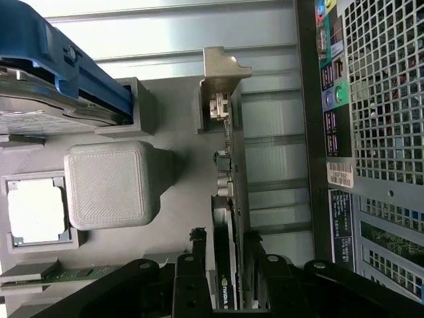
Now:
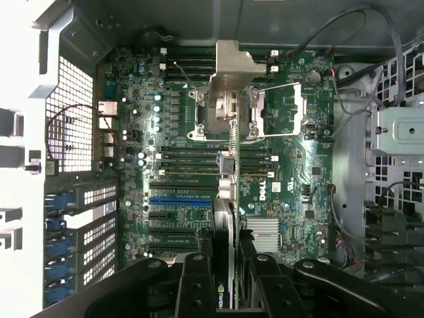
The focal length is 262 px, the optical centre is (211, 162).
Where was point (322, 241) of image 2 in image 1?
out of view
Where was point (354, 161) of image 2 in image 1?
out of view
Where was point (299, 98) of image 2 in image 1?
out of view
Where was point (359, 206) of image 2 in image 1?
out of view
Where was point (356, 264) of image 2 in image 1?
out of view
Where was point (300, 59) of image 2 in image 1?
out of view
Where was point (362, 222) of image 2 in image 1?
out of view
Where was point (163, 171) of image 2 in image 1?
out of view
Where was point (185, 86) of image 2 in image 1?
out of view
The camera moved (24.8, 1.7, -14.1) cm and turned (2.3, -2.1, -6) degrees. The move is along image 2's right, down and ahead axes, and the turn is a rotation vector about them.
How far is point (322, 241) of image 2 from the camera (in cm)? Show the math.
Same point in image 1: out of view, so can't triangulate
Depth ≈ 34.1 cm
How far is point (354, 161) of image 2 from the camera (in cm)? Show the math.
Same point in image 1: out of view, so can't triangulate
Depth ≈ 36.1 cm
